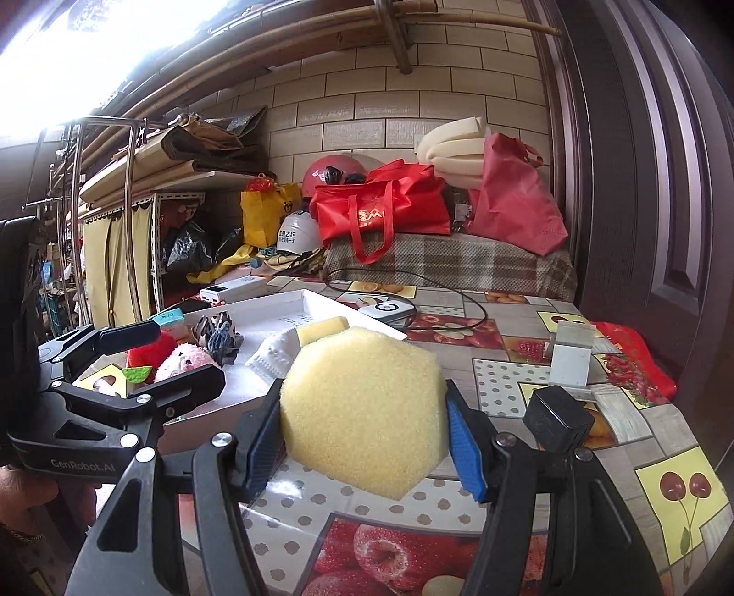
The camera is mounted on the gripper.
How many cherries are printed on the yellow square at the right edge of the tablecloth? There are two cherries printed on it.
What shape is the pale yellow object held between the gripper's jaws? It is roughly hexagonal with rounded corners.
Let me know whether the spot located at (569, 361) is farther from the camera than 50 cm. no
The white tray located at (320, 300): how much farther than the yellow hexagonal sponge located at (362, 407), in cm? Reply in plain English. Along the viewing axis, the white tray located at (320, 300) lies beyond the yellow hexagonal sponge located at (362, 407) by 36.4 cm.
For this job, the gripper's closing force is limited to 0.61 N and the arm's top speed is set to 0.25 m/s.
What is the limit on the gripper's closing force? The closing force is limited to 0.61 N.
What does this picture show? A black gripper with blue pads holds a pale yellow fuzzy piece above a table with a fruit-patterned cloth, with a white tray of small items and several bags behind it.
